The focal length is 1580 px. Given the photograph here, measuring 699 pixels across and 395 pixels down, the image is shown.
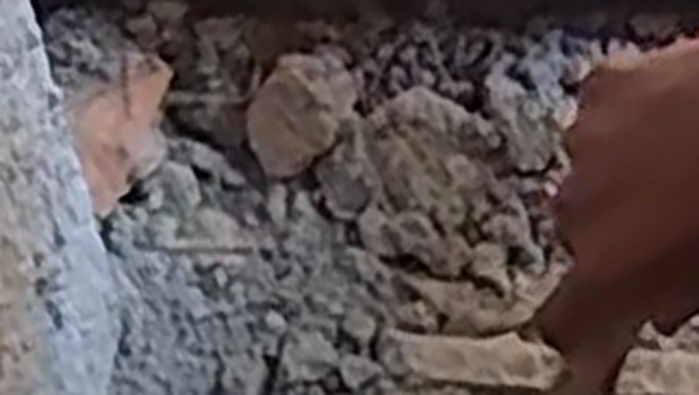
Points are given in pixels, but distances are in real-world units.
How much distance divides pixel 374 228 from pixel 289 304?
0.07 meters

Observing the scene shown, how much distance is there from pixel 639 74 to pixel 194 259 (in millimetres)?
341

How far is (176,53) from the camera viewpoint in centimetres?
85.3

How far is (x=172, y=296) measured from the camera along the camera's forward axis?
30.62 inches

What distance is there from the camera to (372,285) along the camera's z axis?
78.6cm

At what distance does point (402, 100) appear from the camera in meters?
0.81

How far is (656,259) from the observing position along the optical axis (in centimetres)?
51.1

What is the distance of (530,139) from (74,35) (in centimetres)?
25.1

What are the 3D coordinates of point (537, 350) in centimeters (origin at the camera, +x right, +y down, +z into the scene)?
(9.0, 7.4, 76.4)

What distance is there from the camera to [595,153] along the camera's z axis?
51.4 cm

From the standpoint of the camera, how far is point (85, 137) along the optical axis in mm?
794

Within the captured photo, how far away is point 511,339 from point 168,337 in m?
0.17

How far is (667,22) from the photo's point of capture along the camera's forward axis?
0.87 m

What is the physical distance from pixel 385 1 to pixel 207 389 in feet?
0.84

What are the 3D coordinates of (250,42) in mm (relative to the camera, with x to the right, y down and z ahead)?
(-54, -85, 866)

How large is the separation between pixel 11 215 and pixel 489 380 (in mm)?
292

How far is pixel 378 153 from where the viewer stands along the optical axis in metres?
0.81

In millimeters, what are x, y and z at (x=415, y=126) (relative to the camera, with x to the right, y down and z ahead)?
(34, -36, 817)
